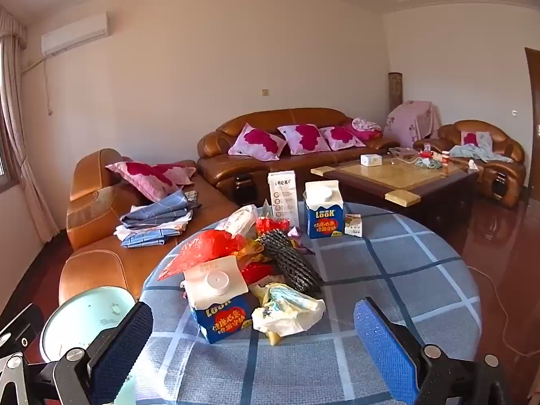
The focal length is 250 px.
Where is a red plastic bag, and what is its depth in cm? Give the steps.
Pixel: (212, 244)
Endpoints: (193, 238), (202, 262)
Apparent span = sqrt((202 - 193)**2 + (262 - 238)**2) = 26 px
Physical span ~ 3.1 cm
Distance = focal length * physical span / apparent span = 250 * 3.1 / 26 = 29.8 cm
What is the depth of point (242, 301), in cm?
31.2
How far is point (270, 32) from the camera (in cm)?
238.2
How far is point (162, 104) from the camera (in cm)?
232.7
